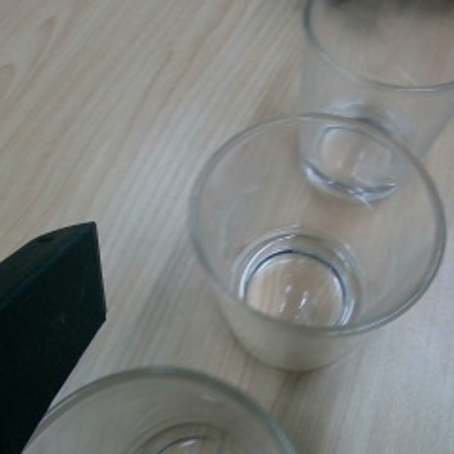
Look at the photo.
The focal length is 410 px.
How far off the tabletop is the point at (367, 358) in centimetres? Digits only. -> 0
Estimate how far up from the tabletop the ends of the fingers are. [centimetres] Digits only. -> 8
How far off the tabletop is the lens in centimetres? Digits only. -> 19
